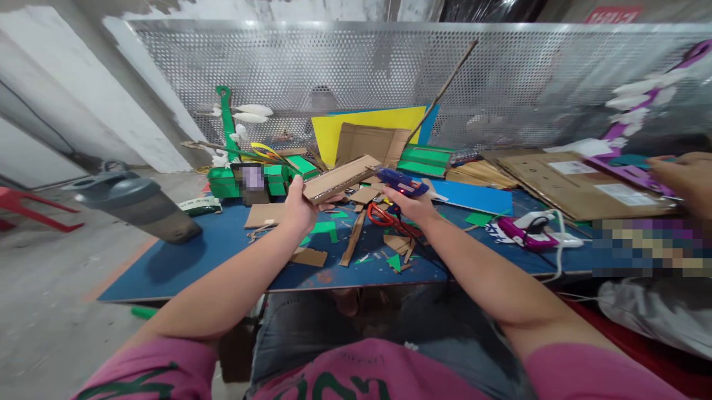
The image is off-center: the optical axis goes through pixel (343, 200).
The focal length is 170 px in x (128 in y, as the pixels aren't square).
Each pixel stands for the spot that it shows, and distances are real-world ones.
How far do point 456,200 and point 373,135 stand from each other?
15.26 inches

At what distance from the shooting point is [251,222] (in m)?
0.452

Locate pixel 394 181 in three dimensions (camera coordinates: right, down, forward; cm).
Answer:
(9.1, -4.5, 31.4)

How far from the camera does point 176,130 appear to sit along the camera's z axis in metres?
1.935

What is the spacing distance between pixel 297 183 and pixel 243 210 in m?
0.311

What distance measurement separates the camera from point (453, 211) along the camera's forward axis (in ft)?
1.627

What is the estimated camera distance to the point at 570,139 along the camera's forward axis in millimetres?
726

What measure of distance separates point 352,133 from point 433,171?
32.6 centimetres

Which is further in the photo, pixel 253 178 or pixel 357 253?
pixel 253 178

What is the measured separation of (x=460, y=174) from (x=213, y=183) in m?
0.808

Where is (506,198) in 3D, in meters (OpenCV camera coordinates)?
(0.482, -0.007, 0.518)

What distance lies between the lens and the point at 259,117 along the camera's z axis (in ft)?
1.671

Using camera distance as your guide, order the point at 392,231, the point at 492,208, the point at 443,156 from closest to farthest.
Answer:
the point at 392,231, the point at 492,208, the point at 443,156

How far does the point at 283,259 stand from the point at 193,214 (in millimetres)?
363

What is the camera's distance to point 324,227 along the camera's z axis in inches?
17.35

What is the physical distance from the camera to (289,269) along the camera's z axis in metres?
0.344

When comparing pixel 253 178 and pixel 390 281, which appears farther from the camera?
pixel 253 178

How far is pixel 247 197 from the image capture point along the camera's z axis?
0.498 meters

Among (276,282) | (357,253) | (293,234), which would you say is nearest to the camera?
(293,234)

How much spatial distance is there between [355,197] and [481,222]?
0.343 metres

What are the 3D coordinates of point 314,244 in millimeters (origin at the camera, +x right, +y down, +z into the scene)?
(-67, 132, 394)

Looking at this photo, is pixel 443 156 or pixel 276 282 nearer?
pixel 276 282

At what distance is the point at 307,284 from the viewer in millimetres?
323
